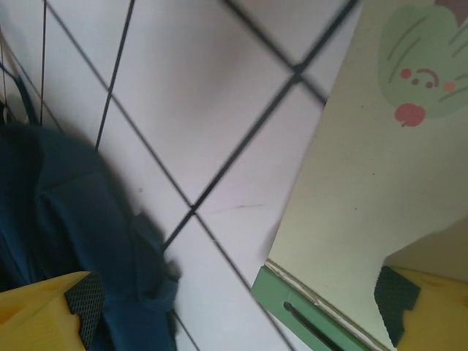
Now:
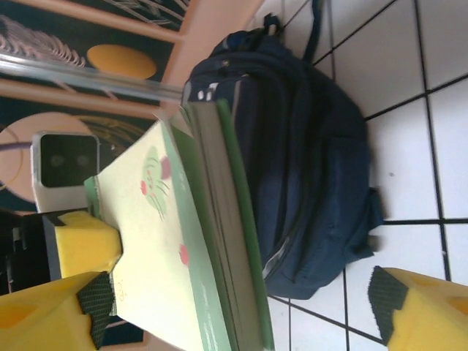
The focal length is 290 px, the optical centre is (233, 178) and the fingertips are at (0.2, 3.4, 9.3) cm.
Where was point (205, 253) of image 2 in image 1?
out of view
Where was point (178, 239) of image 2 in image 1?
out of view
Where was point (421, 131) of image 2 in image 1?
[130, 134]
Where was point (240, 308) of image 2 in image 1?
out of view
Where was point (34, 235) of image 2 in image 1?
out of view
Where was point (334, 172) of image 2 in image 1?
[68, 225]
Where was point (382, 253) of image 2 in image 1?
[185, 276]
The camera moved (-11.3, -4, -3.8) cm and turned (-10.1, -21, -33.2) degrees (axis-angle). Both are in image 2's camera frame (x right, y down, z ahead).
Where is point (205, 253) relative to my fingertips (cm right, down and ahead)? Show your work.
Same point in image 1: out of view, so can't triangulate
Depth by eye ≈ 9.3 cm
Right of the camera = (x − centre x) × depth / focal length = (205 − 233) × 9.3 / 290 = -0.9 cm
Down from the camera = (y − centre y) × depth / focal length = (253 − 178) × 9.3 / 290 = 2.4 cm
Offset = (right, down, depth) − fingertips = (-0.9, 2.4, 9.3) − (0.2, 3.4, 9.3) = (-1.1, -1.0, 0.0) cm
If I closed now, would that point be between the fingertips? yes
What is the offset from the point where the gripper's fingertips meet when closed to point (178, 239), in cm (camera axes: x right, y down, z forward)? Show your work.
Same point in image 1: out of view, so can't triangulate
Depth by eye ≈ 10.6 cm
Right of the camera = (x − centre x) × depth / focal length = (178 − 233) × 10.6 / 290 = -2.0 cm
Down from the camera = (y − centre y) × depth / focal length = (239 − 178) × 10.6 / 290 = 2.2 cm
Offset = (right, down, depth) − fingertips = (-2.0, 2.2, 10.6) − (0.2, 3.4, 9.3) = (-2.2, -1.2, 1.3) cm
If I closed now, would that point be between the fingertips? no
